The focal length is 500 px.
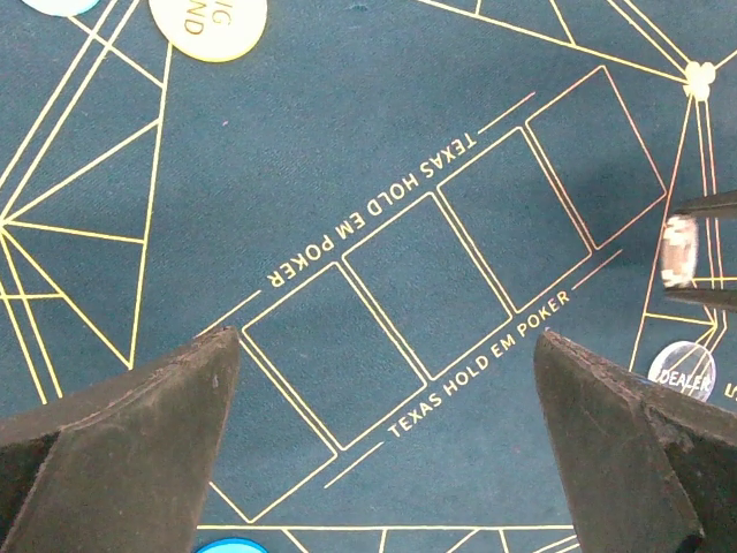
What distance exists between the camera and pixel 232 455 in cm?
26.3

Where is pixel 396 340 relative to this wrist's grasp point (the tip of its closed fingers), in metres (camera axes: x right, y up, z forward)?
(0.011, -0.016, 0.124)

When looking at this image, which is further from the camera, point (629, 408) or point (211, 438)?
point (211, 438)

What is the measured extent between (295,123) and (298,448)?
170 mm

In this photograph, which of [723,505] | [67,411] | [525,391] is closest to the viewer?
[723,505]

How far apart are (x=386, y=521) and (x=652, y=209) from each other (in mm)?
246

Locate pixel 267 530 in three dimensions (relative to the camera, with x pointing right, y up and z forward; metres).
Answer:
(-0.055, -0.139, 0.273)

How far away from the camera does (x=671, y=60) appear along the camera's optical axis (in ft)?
0.937

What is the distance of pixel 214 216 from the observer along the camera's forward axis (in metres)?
0.245

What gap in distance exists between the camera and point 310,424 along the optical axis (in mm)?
269

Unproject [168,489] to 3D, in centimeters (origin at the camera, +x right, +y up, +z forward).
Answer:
(-4.2, -4.5, 10.7)

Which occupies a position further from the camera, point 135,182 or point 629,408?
point 135,182

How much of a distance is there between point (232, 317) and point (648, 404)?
205 mm

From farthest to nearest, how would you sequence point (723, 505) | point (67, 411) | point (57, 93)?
point (57, 93)
point (67, 411)
point (723, 505)

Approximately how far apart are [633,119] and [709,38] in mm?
71

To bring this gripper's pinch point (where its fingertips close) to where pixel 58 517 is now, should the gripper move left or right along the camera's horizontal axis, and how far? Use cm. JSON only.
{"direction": "left", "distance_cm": 4.9}

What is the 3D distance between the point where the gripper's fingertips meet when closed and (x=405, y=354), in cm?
12.9

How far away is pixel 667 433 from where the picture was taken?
0.076m

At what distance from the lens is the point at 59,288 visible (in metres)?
0.235

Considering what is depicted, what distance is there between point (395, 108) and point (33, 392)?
222 millimetres

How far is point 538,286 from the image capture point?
28.7 cm

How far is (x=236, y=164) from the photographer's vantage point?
243mm

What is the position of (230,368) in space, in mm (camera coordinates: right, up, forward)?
(-41, -27, 149)

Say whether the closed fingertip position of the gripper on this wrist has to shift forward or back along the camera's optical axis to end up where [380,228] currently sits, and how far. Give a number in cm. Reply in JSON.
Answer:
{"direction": "forward", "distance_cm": 11.3}

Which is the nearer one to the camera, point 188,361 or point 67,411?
point 67,411

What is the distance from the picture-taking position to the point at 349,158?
25.4cm

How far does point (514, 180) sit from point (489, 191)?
0.016 m
